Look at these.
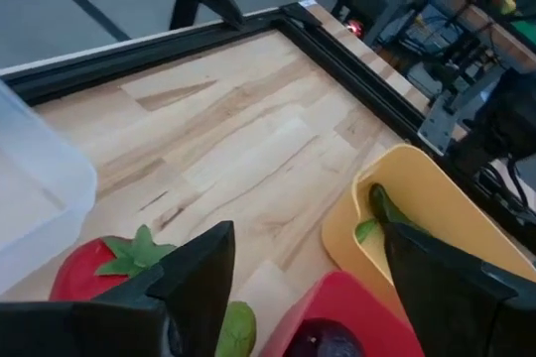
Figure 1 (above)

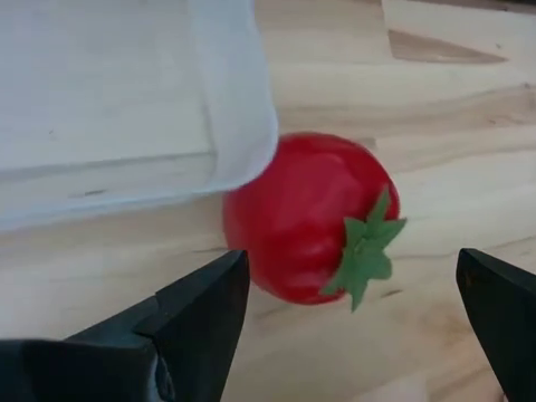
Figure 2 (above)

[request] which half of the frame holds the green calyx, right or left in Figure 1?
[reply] Left.
